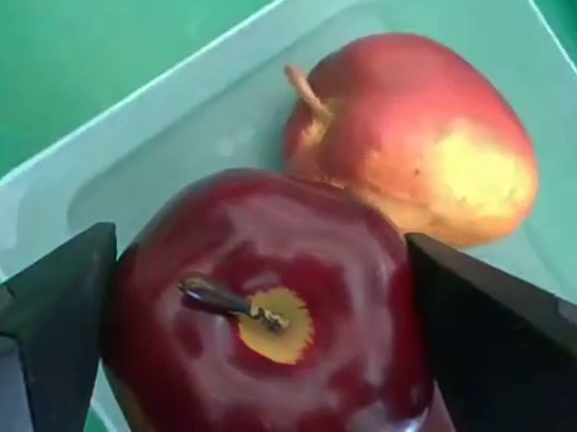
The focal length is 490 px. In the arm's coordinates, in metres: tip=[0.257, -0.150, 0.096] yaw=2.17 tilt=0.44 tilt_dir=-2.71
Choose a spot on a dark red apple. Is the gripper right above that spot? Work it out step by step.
Dark red apple: pixel (260, 305)
Spot straight below the gripper: (270, 247)
Offset right in the picture ≈ -0.007 m
Offset up in the picture ≈ -0.006 m
Picture right, in the arm's axes = (cos(yaw), sin(yaw)) = (cos(2.17), sin(2.17)) = (-0.564, 0.826)
Picture up, in the arm's axes = (-sin(yaw), cos(yaw)) = (-0.826, -0.564)
Move = offset right · picture right + offset up · picture up = -0.007 · (-0.564, 0.826) + (-0.006) · (-0.826, -0.564) = (0.009, -0.002) m
Goal = tip + move = (0.257, -0.150) + (0.009, -0.002) = (0.266, -0.152) m
Length of the move = √(0.009² + (-0.002)²) = 0.009 m
Lined up (within 0.02 m)? 0.009 < 0.02, so yes
